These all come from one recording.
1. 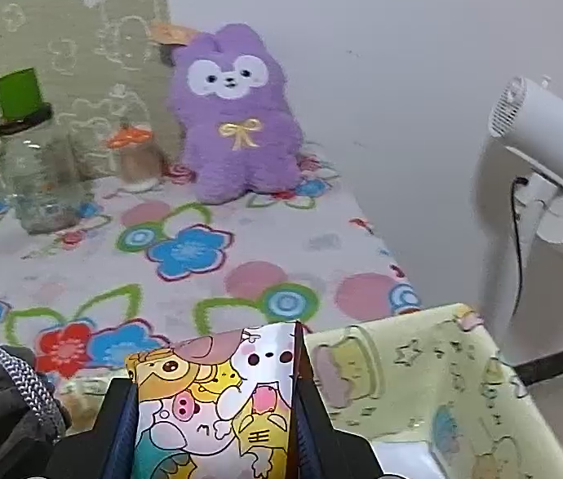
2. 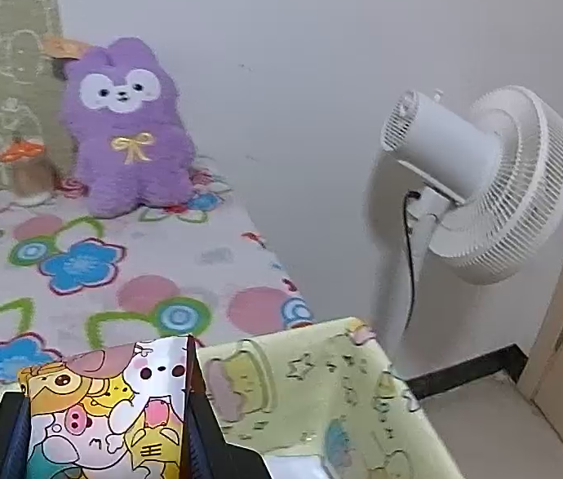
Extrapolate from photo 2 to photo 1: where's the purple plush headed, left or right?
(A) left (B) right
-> (B) right
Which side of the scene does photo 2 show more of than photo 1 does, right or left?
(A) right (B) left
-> (A) right
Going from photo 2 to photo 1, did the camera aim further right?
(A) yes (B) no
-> (B) no
